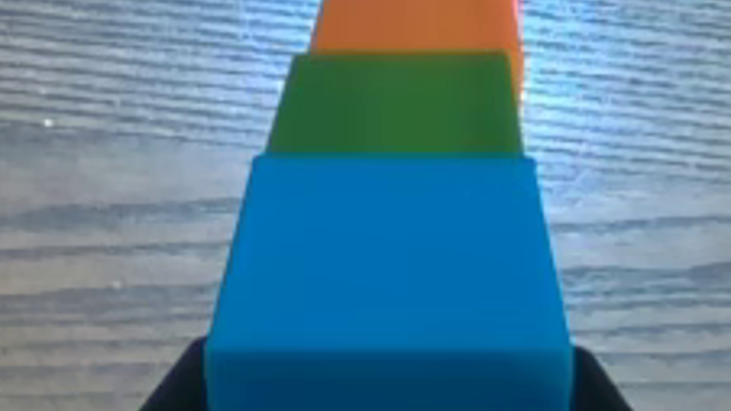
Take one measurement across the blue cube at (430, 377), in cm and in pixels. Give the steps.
Actual span ≈ 2.5 cm
Edge pixels: (208, 377), (570, 377)
Apparent span = 570 − 208 = 362 px
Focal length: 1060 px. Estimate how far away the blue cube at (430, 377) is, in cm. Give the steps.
Depth = focal length × actual span ÷ apparent span = 1060 × 2.5 ÷ 362 = 7.3 cm
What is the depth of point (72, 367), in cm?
24.3
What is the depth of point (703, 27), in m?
0.21
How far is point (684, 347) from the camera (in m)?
0.24
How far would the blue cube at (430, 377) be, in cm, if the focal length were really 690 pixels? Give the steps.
Depth = focal length × actual span ÷ apparent span = 690 × 2.5 ÷ 362 = 4.8 cm
